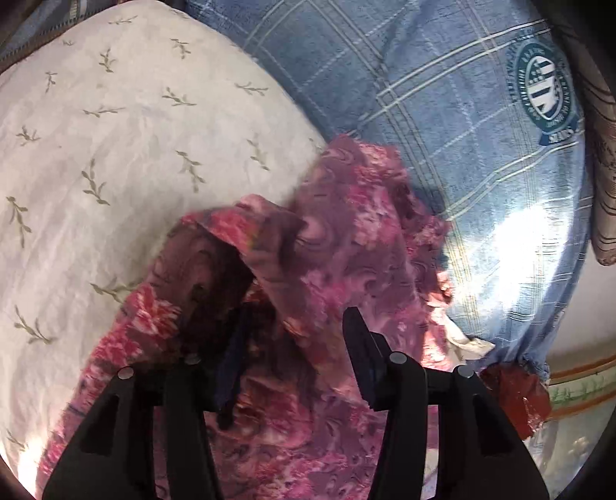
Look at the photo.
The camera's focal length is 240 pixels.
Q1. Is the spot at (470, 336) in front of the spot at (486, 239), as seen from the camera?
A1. no

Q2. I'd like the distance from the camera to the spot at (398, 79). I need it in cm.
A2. That's 15.9 centimetres.

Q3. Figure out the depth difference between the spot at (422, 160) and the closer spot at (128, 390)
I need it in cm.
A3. About 14.6 centimetres.

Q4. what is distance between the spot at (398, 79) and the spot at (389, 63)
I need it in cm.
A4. About 1.8 centimetres.

